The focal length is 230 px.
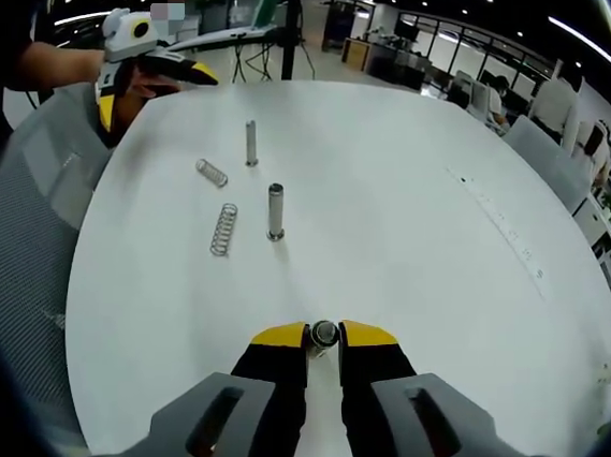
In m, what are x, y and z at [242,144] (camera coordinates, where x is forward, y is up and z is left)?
(0.310, 0.123, 0.094)

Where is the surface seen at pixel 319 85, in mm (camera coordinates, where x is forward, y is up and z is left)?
(555, 405, -36)

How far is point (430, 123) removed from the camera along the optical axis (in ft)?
1.61

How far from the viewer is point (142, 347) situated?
0.418 feet

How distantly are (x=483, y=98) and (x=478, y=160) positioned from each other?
2.11 metres

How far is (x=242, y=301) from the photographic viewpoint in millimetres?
168

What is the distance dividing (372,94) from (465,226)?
503 millimetres

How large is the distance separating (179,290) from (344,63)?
5577 mm

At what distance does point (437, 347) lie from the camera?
153 mm

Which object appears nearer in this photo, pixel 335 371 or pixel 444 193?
pixel 335 371

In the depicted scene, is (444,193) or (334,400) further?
(444,193)

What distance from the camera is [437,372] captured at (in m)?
0.14

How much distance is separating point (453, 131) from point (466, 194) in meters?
0.33

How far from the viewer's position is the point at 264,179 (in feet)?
0.86

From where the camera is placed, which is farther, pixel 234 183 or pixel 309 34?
pixel 309 34

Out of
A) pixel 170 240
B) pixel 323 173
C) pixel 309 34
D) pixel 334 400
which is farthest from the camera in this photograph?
pixel 309 34

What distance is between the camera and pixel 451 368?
0.14 m

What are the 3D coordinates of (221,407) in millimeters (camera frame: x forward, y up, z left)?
(46, -50, 24)

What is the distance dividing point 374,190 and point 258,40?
458 millimetres

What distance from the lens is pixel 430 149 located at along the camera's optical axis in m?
0.38

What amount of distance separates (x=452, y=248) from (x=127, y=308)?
34.0cm

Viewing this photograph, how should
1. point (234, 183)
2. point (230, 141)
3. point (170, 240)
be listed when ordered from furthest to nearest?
1. point (230, 141)
2. point (234, 183)
3. point (170, 240)

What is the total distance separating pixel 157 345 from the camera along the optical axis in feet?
0.43
